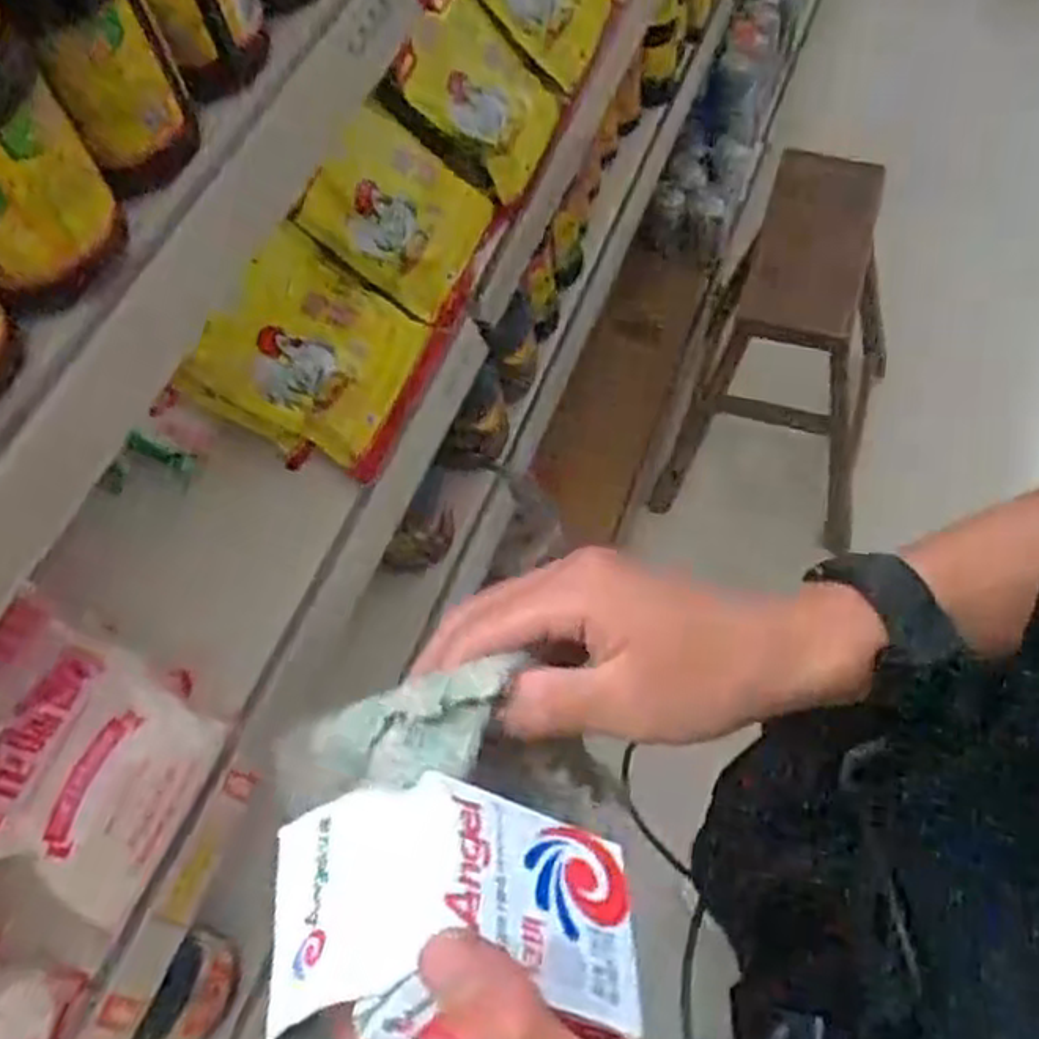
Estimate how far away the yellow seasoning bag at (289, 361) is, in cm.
79.1
